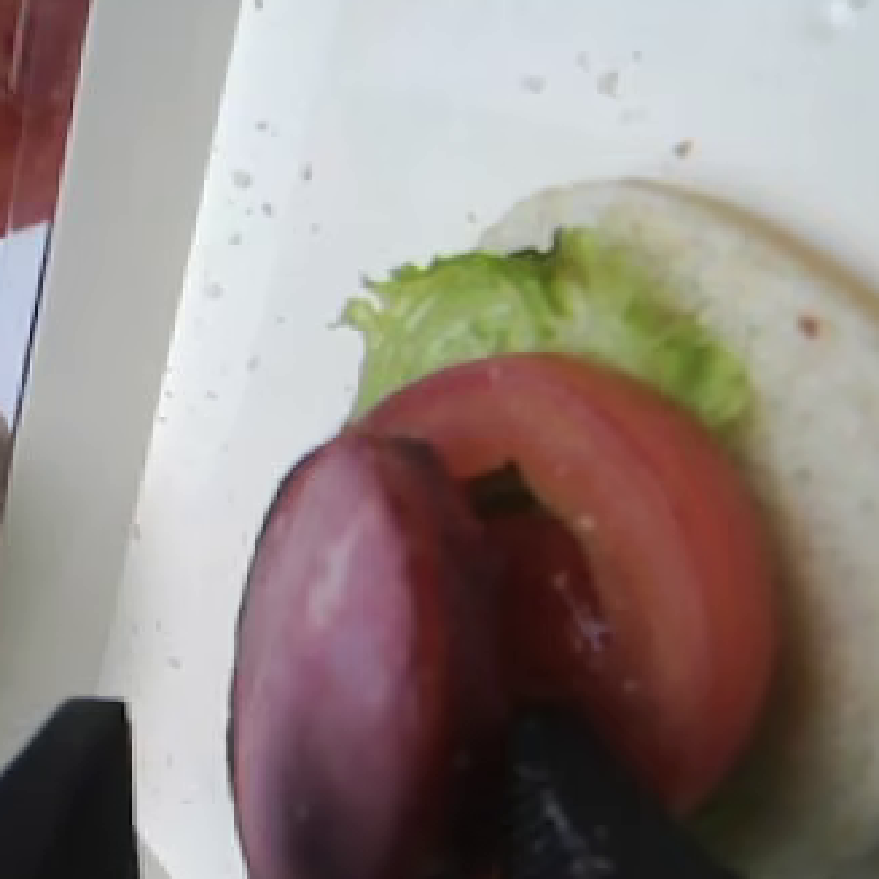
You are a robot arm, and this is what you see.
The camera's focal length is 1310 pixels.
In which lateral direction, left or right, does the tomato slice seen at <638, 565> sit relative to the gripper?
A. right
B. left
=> A.
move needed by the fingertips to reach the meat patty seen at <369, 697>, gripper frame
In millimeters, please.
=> Right by 4 mm, up by 12 mm, back by 2 mm.
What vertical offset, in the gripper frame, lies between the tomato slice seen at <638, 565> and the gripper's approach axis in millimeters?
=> Up by 19 mm.
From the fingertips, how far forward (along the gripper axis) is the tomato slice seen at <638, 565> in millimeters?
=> 9 mm.
